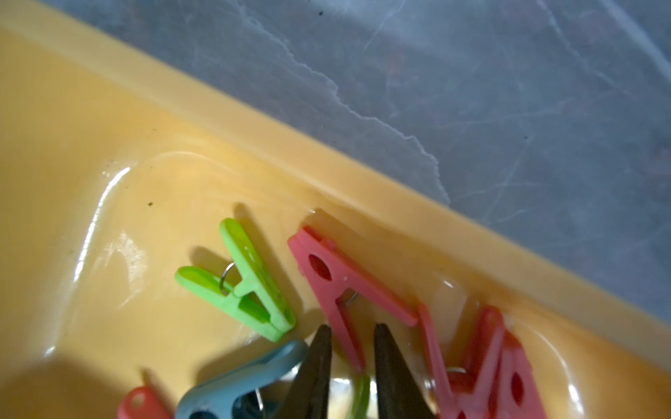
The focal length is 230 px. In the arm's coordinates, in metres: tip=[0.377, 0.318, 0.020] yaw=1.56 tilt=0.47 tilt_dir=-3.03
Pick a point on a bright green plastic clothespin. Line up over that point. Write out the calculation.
Bright green plastic clothespin: at (269, 317)
Where the gripper would land: (346, 337)
Gap right in the image ≈ -0.032 m
Gap up in the image ≈ 0.007 m
Image right, in the arm's axes = (cos(yaw), sin(yaw)) = (cos(1.56), sin(1.56)) = (0.011, 1.000)
Image up, in the arm's axes = (-sin(yaw), cos(yaw)) = (-1.000, 0.011)
Move = gap right * image right + gap up * image up = -0.032 * (0.011, 1.000) + 0.007 * (-1.000, 0.011) = (-0.007, -0.032) m
Target = tip + move = (0.377, 0.318) + (-0.007, -0.032) = (0.370, 0.286) m
Distance to move = sqrt((-0.007)^2 + (-0.032)^2) = 0.033 m
Lined up before the move (within 0.02 m)? 0.033 >= 0.02, so no
